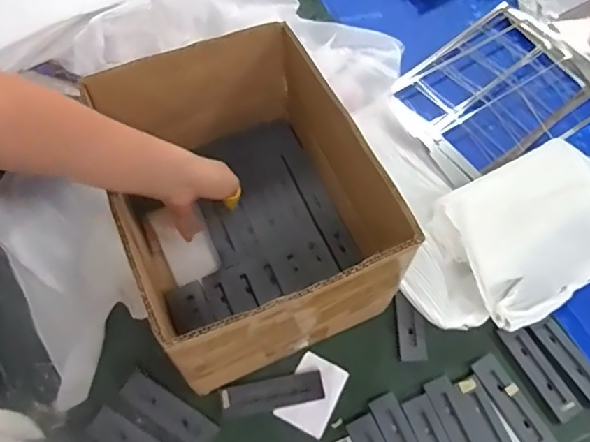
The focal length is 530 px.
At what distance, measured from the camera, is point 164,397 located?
1.900 ft

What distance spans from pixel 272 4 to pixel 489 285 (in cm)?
43.2

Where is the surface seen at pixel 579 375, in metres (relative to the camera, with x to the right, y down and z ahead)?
(0.313, 0.167, 0.595)

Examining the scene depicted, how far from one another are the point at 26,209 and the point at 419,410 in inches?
20.43

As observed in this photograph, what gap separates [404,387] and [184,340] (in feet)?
0.924

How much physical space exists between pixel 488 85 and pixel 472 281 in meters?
0.305

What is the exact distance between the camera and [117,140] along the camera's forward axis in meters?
0.426

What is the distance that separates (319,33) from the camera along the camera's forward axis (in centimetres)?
71.9

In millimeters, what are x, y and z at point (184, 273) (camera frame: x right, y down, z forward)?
(-129, 59, 629)

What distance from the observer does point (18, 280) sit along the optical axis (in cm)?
63.1

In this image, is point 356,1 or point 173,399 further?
point 356,1

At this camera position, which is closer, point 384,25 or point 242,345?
point 242,345

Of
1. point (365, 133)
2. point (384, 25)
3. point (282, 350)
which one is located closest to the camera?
point (282, 350)

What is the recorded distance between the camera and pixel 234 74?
0.591m

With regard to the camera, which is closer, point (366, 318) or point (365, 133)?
point (366, 318)

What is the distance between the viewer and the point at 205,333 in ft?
1.356

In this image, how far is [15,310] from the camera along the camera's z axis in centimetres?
64.4

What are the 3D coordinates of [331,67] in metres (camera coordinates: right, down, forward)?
(0.049, -0.209, 0.699)

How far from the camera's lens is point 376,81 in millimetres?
715

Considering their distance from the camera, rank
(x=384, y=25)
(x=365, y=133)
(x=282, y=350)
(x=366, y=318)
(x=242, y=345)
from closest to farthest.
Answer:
(x=242, y=345) < (x=282, y=350) < (x=366, y=318) < (x=365, y=133) < (x=384, y=25)

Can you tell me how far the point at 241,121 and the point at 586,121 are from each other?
1.610 feet

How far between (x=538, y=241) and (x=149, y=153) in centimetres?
46.4

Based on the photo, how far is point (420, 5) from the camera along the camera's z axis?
0.841 m
